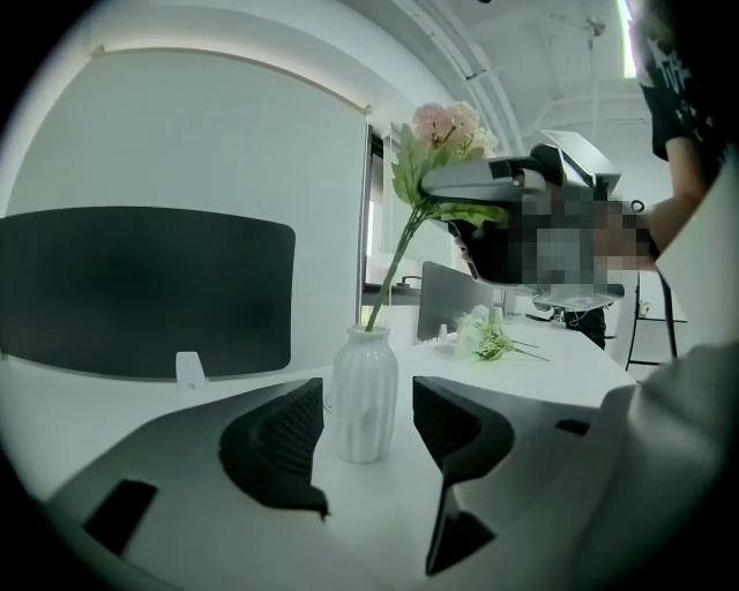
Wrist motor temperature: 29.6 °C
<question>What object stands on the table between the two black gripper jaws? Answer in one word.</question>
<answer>Vase</answer>
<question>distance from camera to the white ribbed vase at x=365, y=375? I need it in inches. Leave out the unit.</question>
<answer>5.0</answer>
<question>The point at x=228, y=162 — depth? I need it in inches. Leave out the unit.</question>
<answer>11.6</answer>
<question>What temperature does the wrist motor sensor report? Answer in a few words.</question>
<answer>29.6 °C</answer>
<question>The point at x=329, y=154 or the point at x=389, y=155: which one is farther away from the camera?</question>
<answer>point at x=389, y=155</answer>
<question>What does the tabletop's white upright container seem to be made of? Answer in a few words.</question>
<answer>Glazed ceramic</answer>
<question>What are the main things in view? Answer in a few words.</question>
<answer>Vase, flowers, table, dark panels, grippers, person's arm</answer>
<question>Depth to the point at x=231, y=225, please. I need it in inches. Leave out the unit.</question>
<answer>7.8</answer>
